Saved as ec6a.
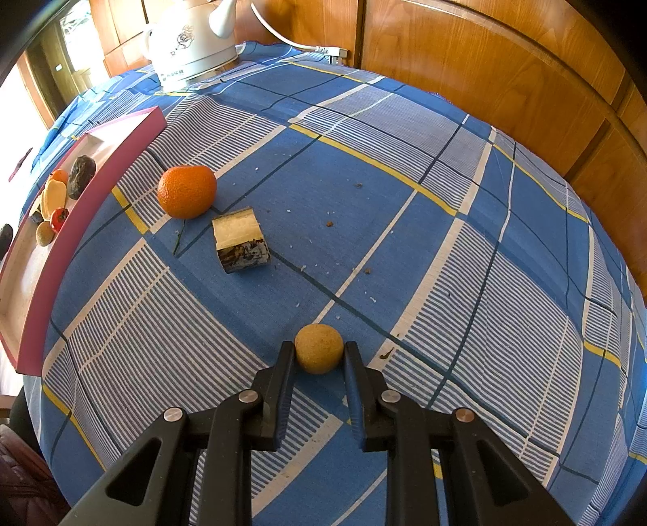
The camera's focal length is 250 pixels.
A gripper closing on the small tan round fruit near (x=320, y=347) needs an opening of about 2.2 centimeters.
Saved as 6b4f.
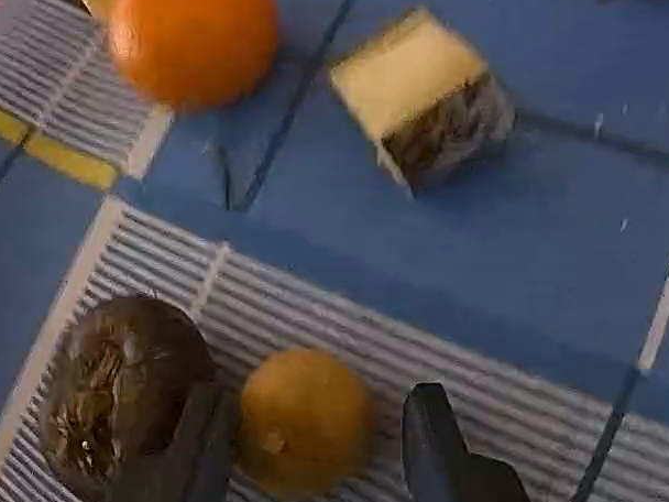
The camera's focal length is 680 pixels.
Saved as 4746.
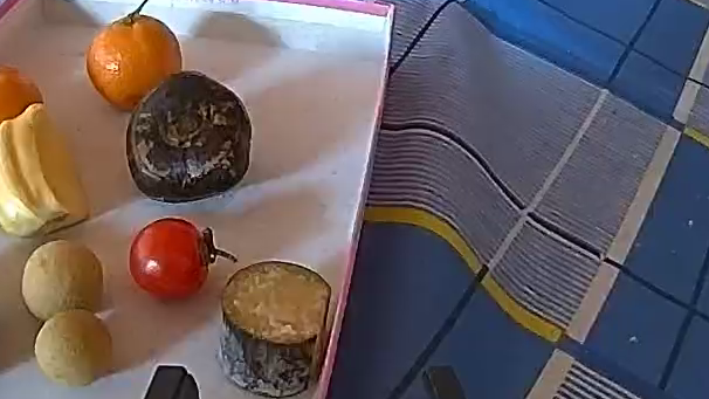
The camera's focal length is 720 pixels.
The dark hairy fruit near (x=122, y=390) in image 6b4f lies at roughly 11.8 centimeters from the camera.
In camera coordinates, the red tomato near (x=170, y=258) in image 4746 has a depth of 22.3 centimeters.
